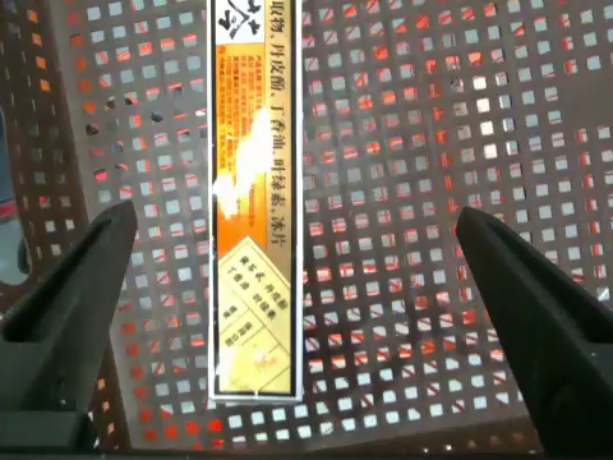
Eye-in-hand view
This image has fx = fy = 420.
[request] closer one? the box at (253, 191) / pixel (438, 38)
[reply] From the camera's viewpoint, the closer of the box at (253, 191) and pixel (438, 38) is the box at (253, 191).
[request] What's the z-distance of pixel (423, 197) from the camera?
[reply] Pixel (423, 197) lies at roughly 205 millimeters from the camera.
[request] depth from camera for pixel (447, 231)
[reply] The range from the camera to pixel (447, 231) is 206 millimeters.
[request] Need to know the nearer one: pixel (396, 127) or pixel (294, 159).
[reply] Between pixel (294, 159) and pixel (396, 127), the nearer to the camera turns out to be pixel (294, 159).
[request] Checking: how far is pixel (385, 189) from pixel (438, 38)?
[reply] The real-world distance between pixel (385, 189) and pixel (438, 38) is approximately 75 millimeters.
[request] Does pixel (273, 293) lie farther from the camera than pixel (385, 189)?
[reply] no
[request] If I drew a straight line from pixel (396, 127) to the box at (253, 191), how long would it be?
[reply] Pixel (396, 127) and the box at (253, 191) sit about 87 millimeters from each other.
